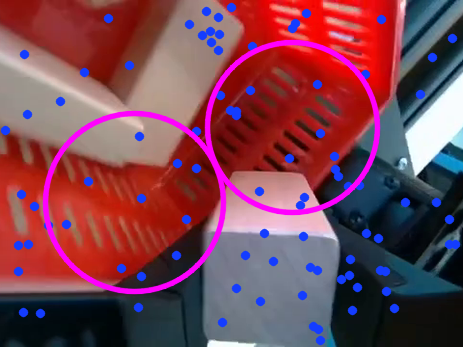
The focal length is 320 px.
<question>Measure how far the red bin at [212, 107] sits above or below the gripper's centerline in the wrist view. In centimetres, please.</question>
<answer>Up 3.2 cm</answer>
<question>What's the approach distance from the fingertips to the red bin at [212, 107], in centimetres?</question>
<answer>5.9 cm</answer>
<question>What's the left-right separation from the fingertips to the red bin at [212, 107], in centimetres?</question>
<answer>Left 2.3 cm</answer>
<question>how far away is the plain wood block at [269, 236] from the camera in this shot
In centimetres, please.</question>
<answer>7.3 cm</answer>
